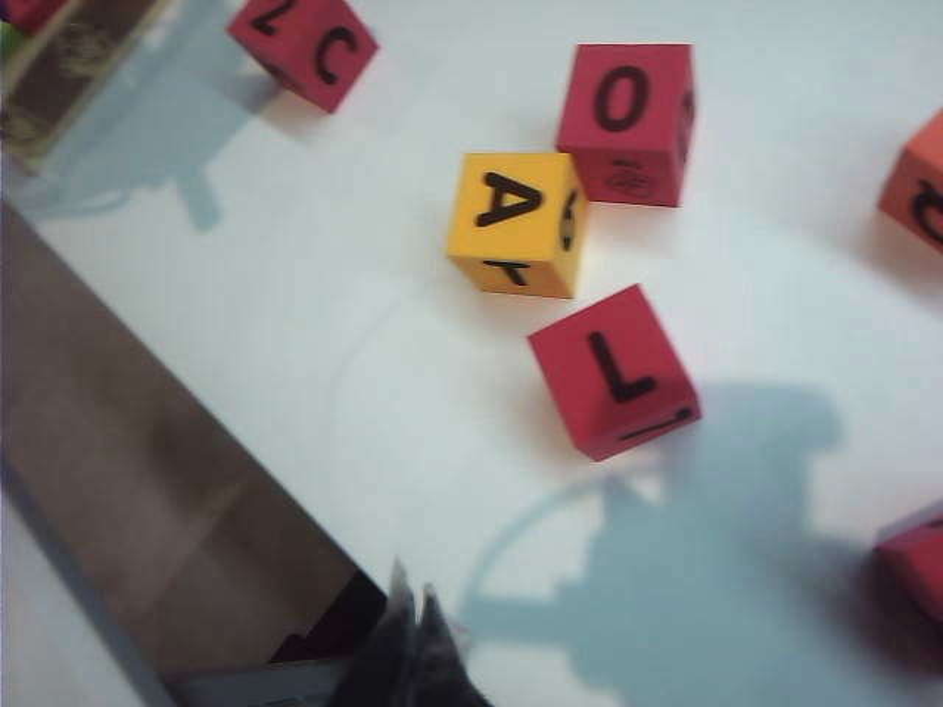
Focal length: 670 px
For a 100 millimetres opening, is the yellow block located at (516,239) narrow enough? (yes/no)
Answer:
Yes
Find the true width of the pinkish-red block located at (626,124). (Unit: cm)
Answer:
Maybe 6.0 centimetres.
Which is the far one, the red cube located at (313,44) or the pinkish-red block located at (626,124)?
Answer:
The red cube is the farther one.
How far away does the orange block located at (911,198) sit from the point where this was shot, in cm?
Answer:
Looks like 26.6 centimetres.
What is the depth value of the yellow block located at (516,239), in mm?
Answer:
The yellow block located at (516,239) sits about 288 millimetres away.
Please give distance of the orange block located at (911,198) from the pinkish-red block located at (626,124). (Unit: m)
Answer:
It comes to 0.115 metres.
